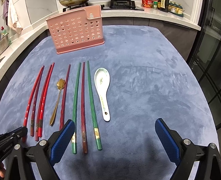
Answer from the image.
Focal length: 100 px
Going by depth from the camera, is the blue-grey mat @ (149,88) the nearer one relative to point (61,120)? No.
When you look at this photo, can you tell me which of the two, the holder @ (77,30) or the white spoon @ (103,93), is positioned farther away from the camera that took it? holder
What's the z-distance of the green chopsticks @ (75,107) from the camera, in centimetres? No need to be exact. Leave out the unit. 21
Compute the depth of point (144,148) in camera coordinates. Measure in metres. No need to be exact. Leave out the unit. 0.15
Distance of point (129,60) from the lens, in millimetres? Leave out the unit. 293
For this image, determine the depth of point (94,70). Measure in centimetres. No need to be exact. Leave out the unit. 28
